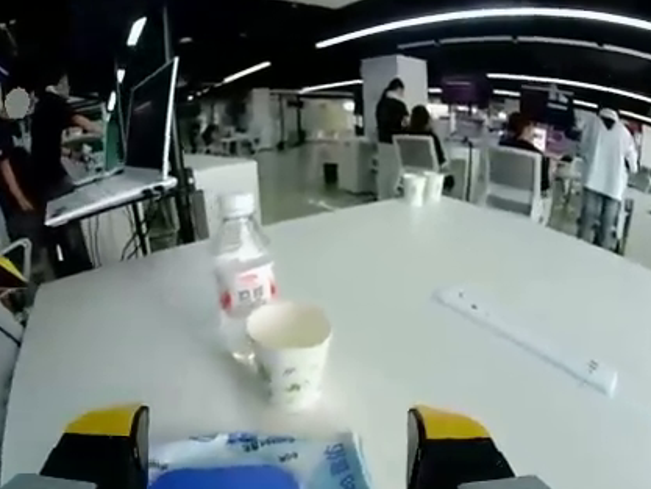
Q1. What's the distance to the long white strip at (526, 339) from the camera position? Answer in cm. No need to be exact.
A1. roughly 36 cm

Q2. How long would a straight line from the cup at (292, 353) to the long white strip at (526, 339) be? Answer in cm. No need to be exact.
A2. roughly 32 cm

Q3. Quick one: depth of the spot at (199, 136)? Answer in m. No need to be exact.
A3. roughly 4.62 m

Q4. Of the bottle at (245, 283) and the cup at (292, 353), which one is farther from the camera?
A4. the bottle

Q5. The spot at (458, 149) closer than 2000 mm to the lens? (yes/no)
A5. no

